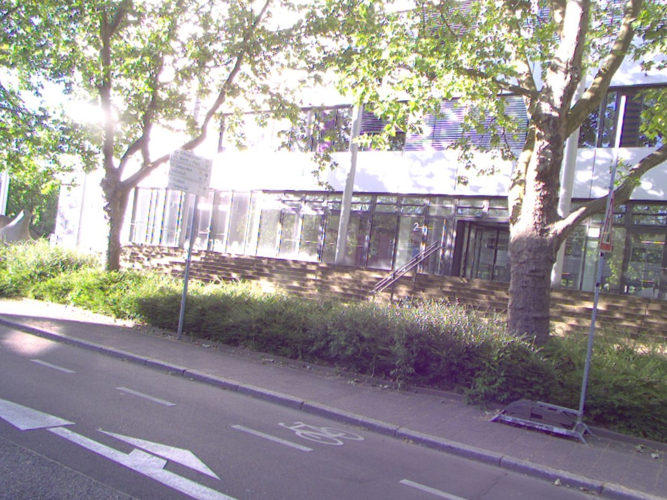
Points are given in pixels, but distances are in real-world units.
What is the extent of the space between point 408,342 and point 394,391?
0.76 meters

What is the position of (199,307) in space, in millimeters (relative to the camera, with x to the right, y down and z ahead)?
(-2712, 1136, 11707)

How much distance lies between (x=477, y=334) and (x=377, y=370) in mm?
1672

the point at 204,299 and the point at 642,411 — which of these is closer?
the point at 642,411

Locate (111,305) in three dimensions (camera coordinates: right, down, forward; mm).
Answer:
(-4933, 1202, 12947)

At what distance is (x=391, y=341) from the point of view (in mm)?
9196

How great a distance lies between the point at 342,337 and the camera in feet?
30.6

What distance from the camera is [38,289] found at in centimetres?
1448

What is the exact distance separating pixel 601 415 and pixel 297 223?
999 inches

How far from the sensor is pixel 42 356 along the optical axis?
28.2 ft

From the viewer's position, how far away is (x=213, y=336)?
11.2 metres

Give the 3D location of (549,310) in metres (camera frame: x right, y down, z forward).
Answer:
(3.28, 0.88, 8.57)

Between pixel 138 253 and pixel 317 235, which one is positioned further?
pixel 317 235

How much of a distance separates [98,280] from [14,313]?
1833 mm

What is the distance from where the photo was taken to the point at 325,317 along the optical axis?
10.1 metres

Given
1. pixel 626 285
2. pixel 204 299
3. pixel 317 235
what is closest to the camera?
pixel 204 299

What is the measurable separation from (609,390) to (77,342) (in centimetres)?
861

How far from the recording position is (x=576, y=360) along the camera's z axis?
832 centimetres

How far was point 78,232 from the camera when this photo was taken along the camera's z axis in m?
29.3

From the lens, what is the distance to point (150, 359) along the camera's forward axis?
9.16 metres

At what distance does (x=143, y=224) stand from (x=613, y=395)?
30707 millimetres

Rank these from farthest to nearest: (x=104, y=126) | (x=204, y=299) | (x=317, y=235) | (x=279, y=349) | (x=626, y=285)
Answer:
(x=317, y=235), (x=626, y=285), (x=104, y=126), (x=204, y=299), (x=279, y=349)

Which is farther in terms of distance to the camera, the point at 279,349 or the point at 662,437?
the point at 279,349
